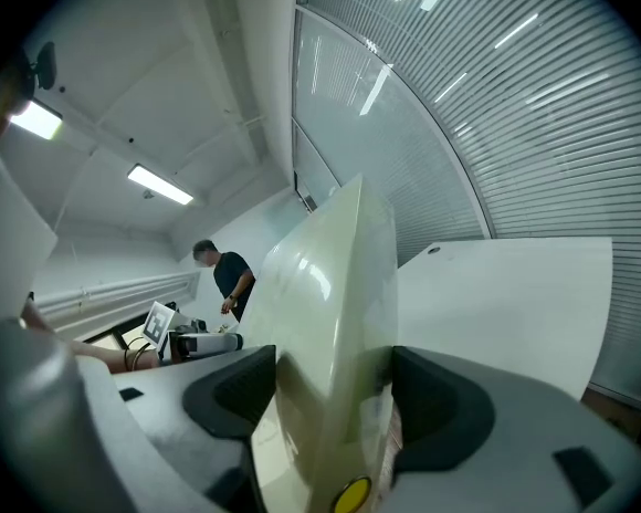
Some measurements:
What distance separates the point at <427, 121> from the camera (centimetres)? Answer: 47 cm
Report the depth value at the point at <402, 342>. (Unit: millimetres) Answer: 373 mm
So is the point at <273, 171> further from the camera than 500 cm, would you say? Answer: no
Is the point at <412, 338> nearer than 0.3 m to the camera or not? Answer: no
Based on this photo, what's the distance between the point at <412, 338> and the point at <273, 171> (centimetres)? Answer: 388 cm
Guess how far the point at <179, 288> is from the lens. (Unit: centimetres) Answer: 287 cm
